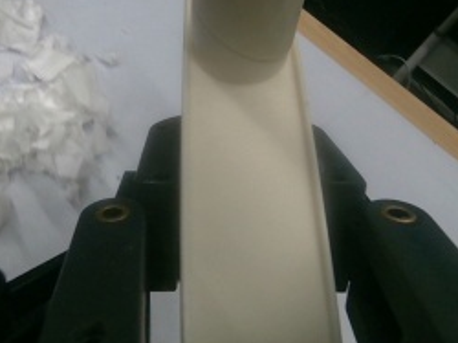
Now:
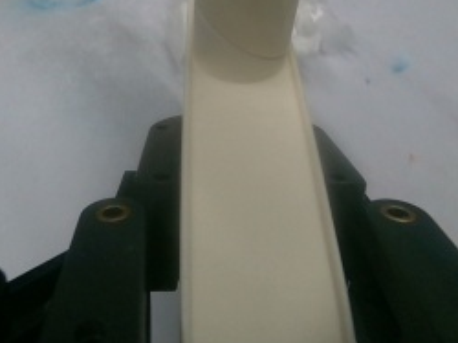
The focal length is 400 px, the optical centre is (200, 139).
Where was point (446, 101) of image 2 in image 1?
hidden
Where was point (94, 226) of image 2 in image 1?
on the gripper
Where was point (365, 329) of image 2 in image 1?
on the gripper
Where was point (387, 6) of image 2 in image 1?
[154, 106]
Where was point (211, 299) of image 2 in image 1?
moved
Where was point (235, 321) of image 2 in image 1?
moved
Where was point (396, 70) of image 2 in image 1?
hidden
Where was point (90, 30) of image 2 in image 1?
out of view
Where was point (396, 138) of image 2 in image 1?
hidden
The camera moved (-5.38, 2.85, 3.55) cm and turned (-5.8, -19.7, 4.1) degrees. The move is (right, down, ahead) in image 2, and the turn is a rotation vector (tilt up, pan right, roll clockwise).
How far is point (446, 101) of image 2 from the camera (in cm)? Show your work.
Same point in image 1: hidden, so can't triangulate
Estimated depth ≈ 20.5 cm
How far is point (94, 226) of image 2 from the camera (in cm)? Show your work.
Same point in image 1: it moves with the camera, so can't triangulate
Estimated depth ≈ 6.9 cm
